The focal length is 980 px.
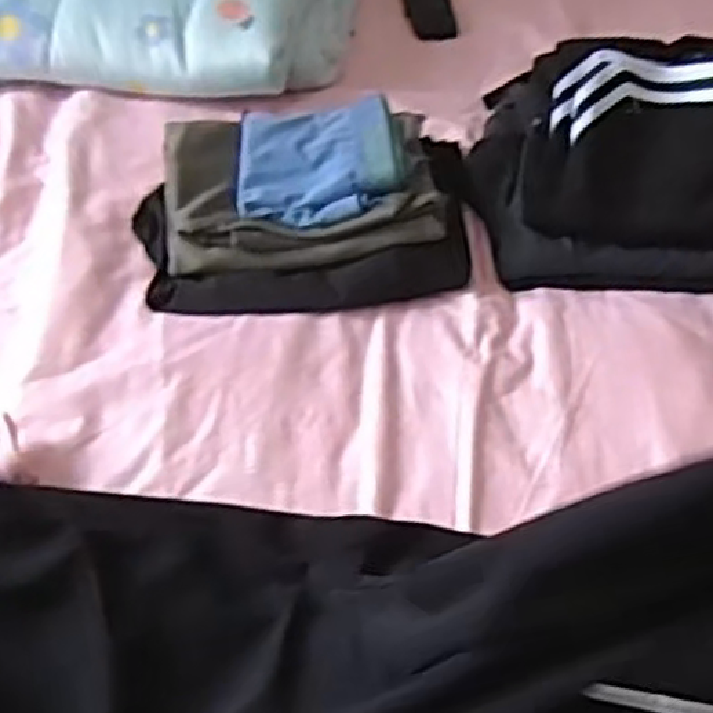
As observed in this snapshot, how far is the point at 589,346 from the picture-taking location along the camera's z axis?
807 mm

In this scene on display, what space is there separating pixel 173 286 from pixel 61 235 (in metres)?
0.12

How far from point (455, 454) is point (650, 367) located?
181mm

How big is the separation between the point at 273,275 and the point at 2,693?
404 millimetres

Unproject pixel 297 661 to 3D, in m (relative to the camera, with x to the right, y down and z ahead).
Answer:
(-0.037, 0.194, 0.605)

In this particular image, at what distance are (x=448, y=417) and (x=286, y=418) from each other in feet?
0.42

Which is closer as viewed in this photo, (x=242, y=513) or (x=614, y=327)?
(x=242, y=513)

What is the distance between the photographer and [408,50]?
1154 millimetres

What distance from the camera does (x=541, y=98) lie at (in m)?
0.95

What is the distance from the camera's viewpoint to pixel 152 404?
77.1cm

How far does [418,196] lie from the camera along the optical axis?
0.86 meters

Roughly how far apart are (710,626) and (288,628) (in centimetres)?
27.1

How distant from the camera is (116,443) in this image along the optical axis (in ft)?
2.45

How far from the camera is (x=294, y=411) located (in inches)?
30.52

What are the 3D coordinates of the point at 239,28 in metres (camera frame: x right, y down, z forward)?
(-0.108, -0.311, 1.025)

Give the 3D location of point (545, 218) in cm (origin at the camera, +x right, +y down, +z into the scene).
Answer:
(16.7, -11.7, 86.4)

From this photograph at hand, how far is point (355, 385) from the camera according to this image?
2.615 ft

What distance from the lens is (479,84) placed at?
107.6cm

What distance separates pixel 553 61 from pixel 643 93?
98 mm
